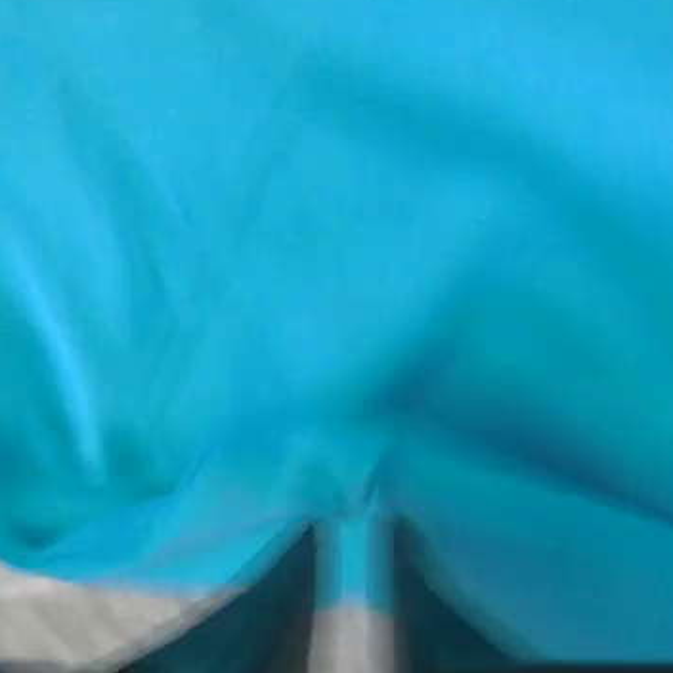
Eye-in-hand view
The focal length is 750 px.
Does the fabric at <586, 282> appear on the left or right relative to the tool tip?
Hmm, right.
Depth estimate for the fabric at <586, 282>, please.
It's roughly 0.196 metres from the lens.
